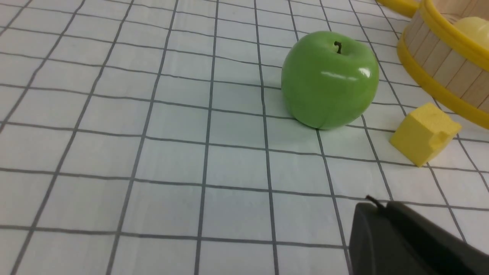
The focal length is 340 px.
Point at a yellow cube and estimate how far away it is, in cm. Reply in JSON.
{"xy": [425, 133], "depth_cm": 28.2}
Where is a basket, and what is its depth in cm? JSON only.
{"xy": [444, 59], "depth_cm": 35.8}
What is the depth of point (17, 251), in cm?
19.3
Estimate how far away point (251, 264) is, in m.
0.212
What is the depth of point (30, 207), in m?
0.211
